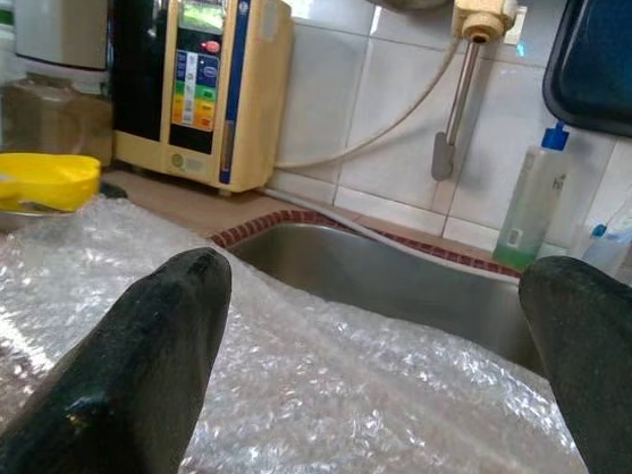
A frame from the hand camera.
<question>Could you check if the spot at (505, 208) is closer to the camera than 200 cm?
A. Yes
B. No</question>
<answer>A</answer>
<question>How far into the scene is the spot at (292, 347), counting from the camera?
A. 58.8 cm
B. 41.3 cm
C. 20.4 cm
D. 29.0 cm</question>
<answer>D</answer>
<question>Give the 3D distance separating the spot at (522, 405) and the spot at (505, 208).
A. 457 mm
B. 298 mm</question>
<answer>A</answer>
